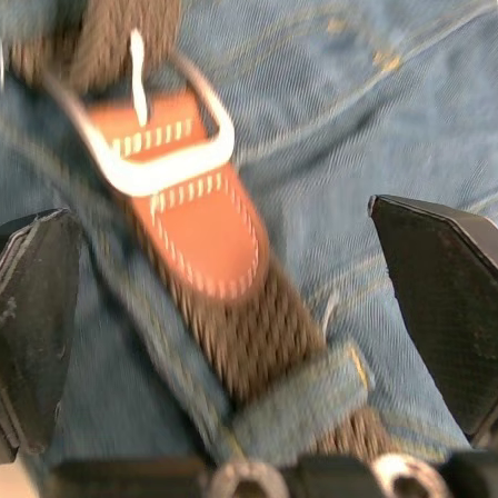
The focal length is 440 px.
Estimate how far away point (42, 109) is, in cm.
11.9
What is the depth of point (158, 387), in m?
0.105
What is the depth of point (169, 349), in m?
0.107
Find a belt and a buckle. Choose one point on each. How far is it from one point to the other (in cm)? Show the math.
Belt: pixel (171, 176), depth ≈ 11.4 cm
Buckle: pixel (135, 180), depth ≈ 10.8 cm
Offset across the image ≈ 0.9 cm
Depth offset = 11.4 − 10.8 = 0.6 cm
Straight-line distance = √(offset across the image² + depth offset²) = √(0.9² + 0.6²) = 1.1 cm
